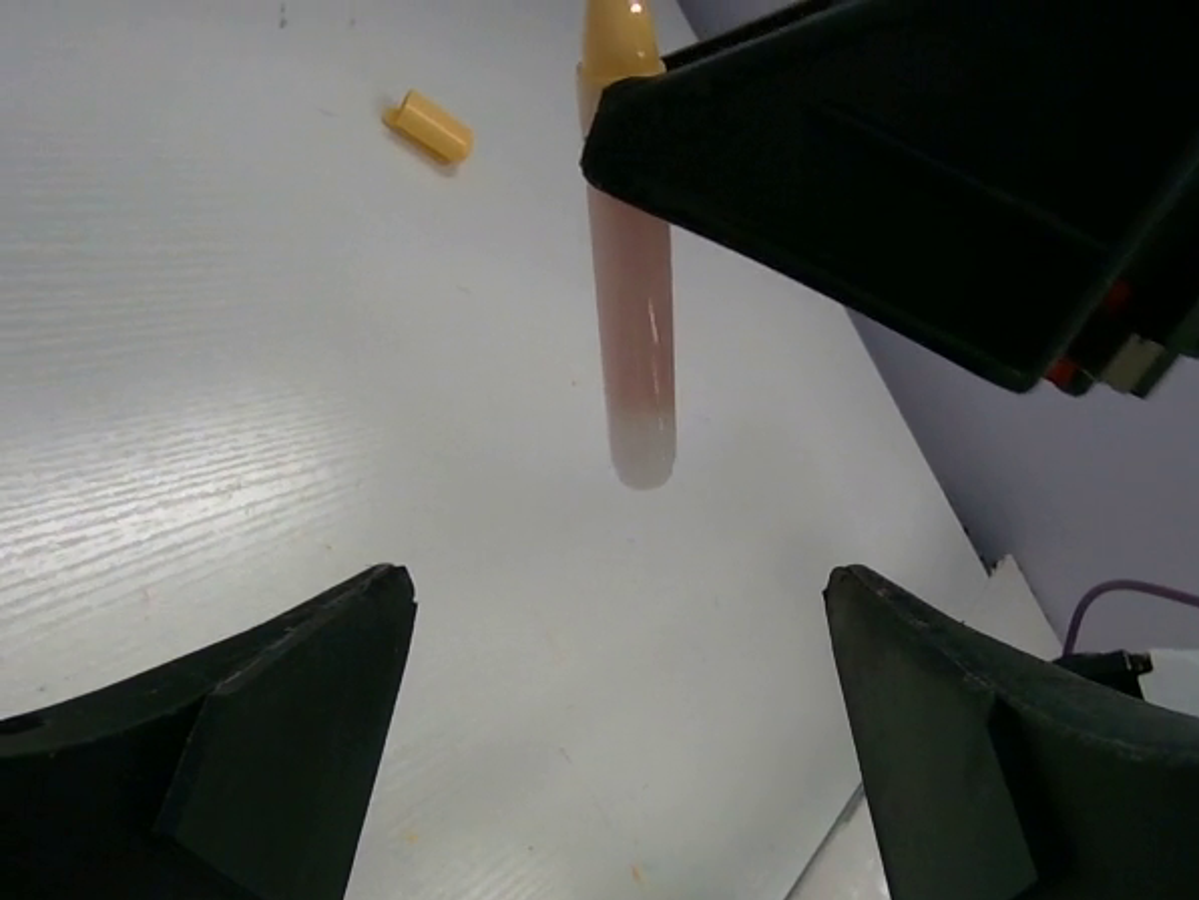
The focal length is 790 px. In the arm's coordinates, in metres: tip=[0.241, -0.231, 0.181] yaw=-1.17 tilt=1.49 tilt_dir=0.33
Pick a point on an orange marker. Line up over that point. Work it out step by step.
Orange marker: pixel (631, 240)
Going straight down, the gripper lands at: (284, 760)
Error right in the image ≈ -0.029 m, ignoring height (the point only appears right of the landing spot because of the viewpoint)
Error up in the image ≈ 0.039 m
Image right, in the arm's axes = (cos(yaw), sin(yaw)) = (cos(-1.17), sin(-1.17)) = (0.390, -0.921)
Image up, in the arm's axes = (-sin(yaw), cos(yaw)) = (0.921, 0.390)
Move = error right × image right + error up × image up = -0.029 × (0.390, -0.921) + 0.039 × (0.921, 0.390) = (0.025, 0.042) m
Goal = tip + move = (0.241, -0.231) + (0.025, 0.042) = (0.266, -0.189) m
Length of the move = √(0.025² + 0.042²) = 0.049 m
Lined up to begin with (within 0.02 m)? 0.049 ≥ 0.02, so no
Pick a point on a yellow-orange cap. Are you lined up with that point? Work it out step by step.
Yellow-orange cap: pixel (422, 119)
Going straight down, the gripper lands at: (284, 760)
Error right in the image ≈ -0.018 m, ignoring height (the point only appears right of the landing spot because of the viewpoint)
Error up in the image ≈ 0.317 m
Image right, in the arm's axes = (cos(yaw), sin(yaw)) = (cos(-1.17), sin(-1.17)) = (0.390, -0.921)
Image up, in the arm's axes = (-sin(yaw), cos(yaw)) = (0.921, 0.390)
Move = error right × image right + error up × image up = -0.018 × (0.390, -0.921) + 0.317 × (0.921, 0.390) = (0.285, 0.140) m
Goal = tip + move = (0.241, -0.231) + (0.285, 0.140) = (0.526, -0.091) m
Length of the move = √(0.285² + 0.140²) = 0.318 m
Lined up (within 0.02 m)? 0.318 ≥ 0.02, so no
